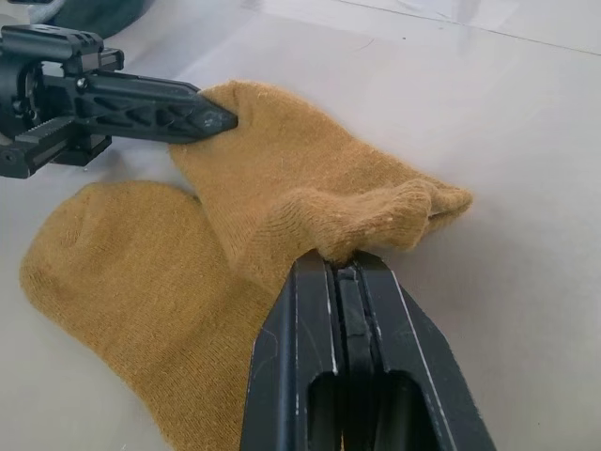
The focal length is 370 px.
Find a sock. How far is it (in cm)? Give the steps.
Pixel: (163, 279)
Edges: (111, 366), (339, 127)
Apparent span = sqrt((339 - 111)^2 + (366 - 127)^2) = 330 px
True span: about 12.7 cm
Depth = focal length * true span / apparent span = 370 * 12.7 / 330 = 14.2 cm
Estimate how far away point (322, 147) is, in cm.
15.5
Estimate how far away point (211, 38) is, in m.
0.260
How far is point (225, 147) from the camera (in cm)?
17.1
